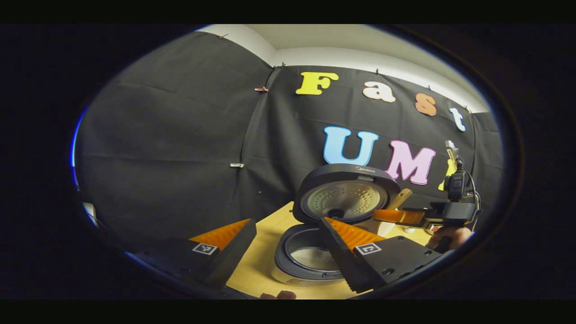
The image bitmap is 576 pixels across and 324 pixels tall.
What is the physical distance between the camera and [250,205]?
1.077 meters

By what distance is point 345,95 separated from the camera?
31.21 inches

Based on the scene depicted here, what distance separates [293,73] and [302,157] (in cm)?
75.4

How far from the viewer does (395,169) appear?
0.711 m

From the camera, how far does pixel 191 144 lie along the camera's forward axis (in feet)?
2.352

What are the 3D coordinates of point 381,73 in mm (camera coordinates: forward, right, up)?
(691, 699, 767)

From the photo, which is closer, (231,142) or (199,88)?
(199,88)

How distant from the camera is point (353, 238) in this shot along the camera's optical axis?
91mm

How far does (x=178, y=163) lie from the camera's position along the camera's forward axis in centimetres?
67.5

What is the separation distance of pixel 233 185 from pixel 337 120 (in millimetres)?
916

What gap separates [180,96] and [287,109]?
713 millimetres

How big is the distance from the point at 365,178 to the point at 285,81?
1023 millimetres

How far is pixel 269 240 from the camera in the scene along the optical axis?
0.452m

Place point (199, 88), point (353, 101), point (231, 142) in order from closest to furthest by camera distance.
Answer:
point (199, 88), point (353, 101), point (231, 142)

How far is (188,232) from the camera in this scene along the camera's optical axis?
2.506 feet

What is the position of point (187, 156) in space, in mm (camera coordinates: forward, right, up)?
(717, -611, 45)

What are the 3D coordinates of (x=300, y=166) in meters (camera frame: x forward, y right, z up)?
(0.916, 0.077, -0.024)

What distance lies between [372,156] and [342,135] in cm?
24.2

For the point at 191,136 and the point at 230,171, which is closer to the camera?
the point at 191,136

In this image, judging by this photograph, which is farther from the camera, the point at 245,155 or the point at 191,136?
the point at 245,155

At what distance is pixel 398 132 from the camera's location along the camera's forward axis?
0.693m

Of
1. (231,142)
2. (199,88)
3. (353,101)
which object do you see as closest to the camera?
(199,88)

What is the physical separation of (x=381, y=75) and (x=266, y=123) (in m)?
0.966
